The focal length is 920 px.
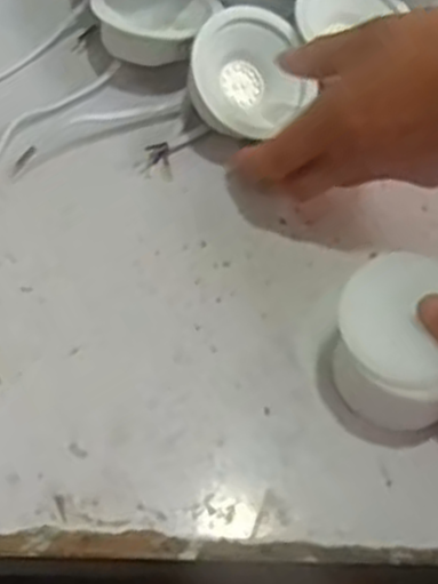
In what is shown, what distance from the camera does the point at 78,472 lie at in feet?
1.36

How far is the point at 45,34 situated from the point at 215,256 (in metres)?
0.17

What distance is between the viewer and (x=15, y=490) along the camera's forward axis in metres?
0.41

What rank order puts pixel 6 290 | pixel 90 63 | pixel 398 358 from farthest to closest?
pixel 90 63, pixel 6 290, pixel 398 358

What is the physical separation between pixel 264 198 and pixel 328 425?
0.12m

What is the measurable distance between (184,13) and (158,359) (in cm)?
20.5

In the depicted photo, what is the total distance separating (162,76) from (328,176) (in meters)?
0.13

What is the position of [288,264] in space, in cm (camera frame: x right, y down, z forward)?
(3.5, -1.4, 46.8)

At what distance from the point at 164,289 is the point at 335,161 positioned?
4.11 inches

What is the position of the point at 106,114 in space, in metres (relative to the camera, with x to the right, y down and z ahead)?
(-0.061, -0.097, 0.500)

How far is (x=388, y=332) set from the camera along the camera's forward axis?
0.40m

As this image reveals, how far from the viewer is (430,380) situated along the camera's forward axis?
400mm

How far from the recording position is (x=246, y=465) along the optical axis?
0.42m

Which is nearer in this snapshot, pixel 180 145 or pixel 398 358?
pixel 398 358

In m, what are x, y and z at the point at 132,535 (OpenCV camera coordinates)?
(-0.038, 0.107, 0.404)

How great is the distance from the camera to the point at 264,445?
1.401 feet

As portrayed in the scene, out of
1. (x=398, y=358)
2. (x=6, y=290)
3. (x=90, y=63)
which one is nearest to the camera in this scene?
(x=398, y=358)

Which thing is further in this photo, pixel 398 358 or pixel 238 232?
pixel 238 232

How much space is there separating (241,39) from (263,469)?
22.8 cm

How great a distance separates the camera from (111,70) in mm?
512

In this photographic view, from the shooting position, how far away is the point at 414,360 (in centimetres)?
40.0

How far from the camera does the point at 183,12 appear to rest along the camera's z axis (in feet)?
1.70

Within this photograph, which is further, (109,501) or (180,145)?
(180,145)
